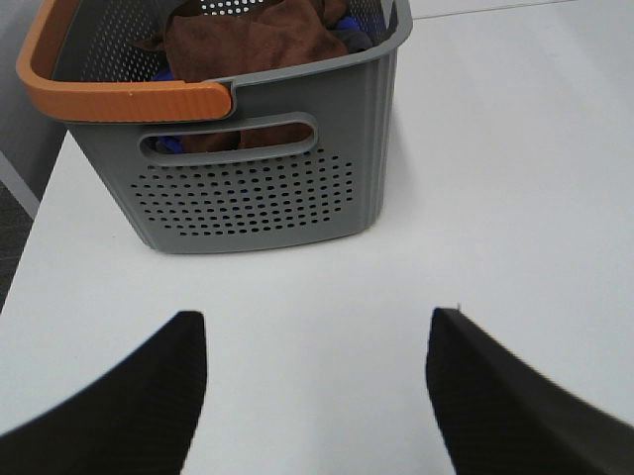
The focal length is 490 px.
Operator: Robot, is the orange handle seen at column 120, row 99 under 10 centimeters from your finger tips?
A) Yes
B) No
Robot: B) No
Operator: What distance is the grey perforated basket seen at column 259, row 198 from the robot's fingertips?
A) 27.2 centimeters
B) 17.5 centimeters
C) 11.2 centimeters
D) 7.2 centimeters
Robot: A) 27.2 centimeters
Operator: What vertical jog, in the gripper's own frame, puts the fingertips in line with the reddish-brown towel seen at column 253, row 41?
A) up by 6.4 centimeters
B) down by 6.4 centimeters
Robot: A) up by 6.4 centimeters
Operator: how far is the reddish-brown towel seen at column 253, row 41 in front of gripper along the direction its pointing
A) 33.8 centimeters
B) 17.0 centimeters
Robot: A) 33.8 centimeters
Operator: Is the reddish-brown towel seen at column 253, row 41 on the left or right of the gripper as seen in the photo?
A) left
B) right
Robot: A) left
